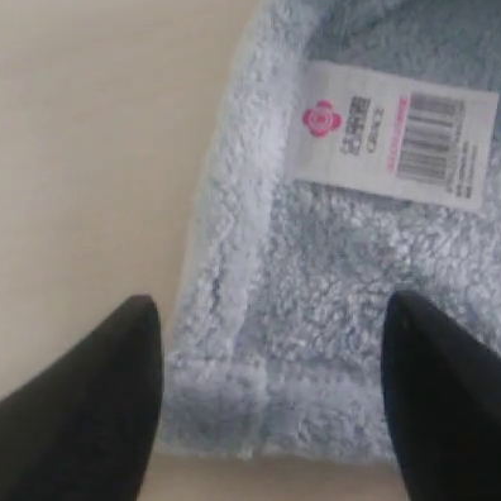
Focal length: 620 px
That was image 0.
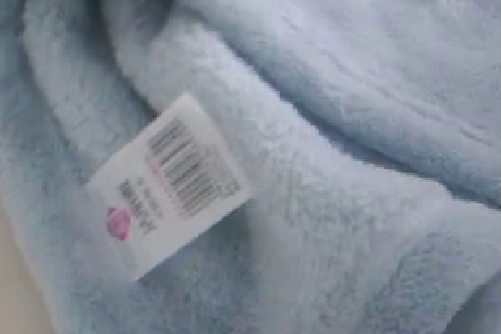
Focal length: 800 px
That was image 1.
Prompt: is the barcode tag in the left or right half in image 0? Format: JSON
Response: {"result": "right"}

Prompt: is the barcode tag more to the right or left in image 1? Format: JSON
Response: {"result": "left"}

